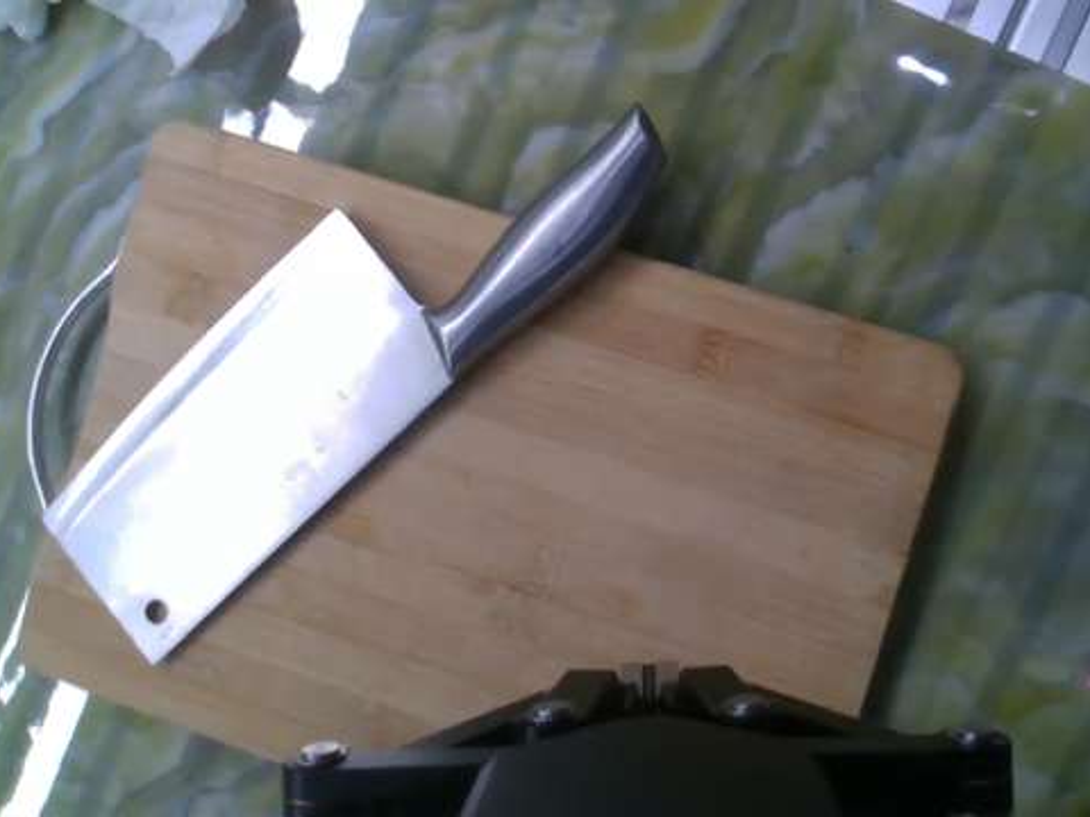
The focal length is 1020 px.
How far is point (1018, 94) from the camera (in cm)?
39.4
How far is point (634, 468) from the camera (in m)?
0.399
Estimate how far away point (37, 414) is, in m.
0.444
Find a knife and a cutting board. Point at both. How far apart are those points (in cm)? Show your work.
Knife: at (314, 371), depth ≈ 40.8 cm
Cutting board: at (643, 502), depth ≈ 39.9 cm
Difference across the image ≈ 14.1 cm
Depth difference = 40.8 - 39.9 = 0.9 cm
Total distance = sqrt(difference across the image^2 + depth difference^2) = sqrt(14.1^2 + 0.9^2) = 14.1 cm
